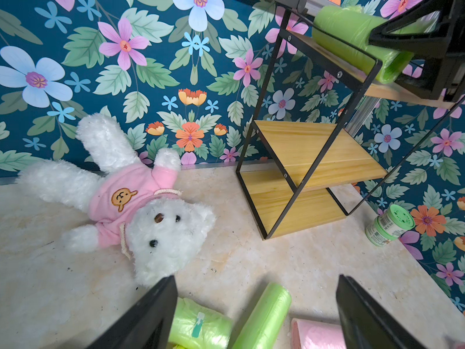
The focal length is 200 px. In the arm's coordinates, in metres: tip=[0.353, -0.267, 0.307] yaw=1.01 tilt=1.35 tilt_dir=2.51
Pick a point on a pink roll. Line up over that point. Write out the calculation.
Pink roll: pixel (315, 335)
Going straight down, the gripper lands: below the picture
Offset right in the picture ≈ 0.174 m
Offset up in the picture ≈ 0.046 m
Picture right, in the arm's axes = (cos(yaw), sin(yaw)) = (cos(1.01), sin(1.01)) = (0.532, 0.847)
Picture up, in the arm's axes = (-sin(yaw), cos(yaw)) = (-0.847, 0.532)
Move = offset right · picture right + offset up · picture up = 0.174 · (0.532, 0.847) + 0.046 · (-0.847, 0.532) = (0.054, 0.172) m
New position = tip + move = (0.353, -0.267) + (0.054, 0.172) = (0.407, -0.095) m
Length of the move = √(0.054² + 0.172²) = 0.180 m
Lined up before the move (within 0.02 m)? 0.180 ≥ 0.02, so no
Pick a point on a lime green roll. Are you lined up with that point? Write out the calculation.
Lime green roll: pixel (346, 23)
Going straight down, the gripper lands: below the picture
Offset right in the picture ≈ 0.084 m
Offset up in the picture ≈ 0.276 m
Picture right, in the arm's axes = (cos(yaw), sin(yaw)) = (cos(1.01), sin(1.01)) = (0.532, 0.847)
Picture up, in the arm's axes = (-sin(yaw), cos(yaw)) = (-0.847, 0.532)
Move = offset right · picture right + offset up · picture up = 0.084 · (0.532, 0.847) + 0.276 · (-0.847, 0.532) = (-0.189, 0.218) m
New position = tip + move = (0.353, -0.267) + (-0.189, 0.218) = (0.164, -0.049) m
Length of the move = √((-0.189)² + 0.218²) = 0.289 m
Lined up (within 0.02 m)? 0.289 ≥ 0.02, so no
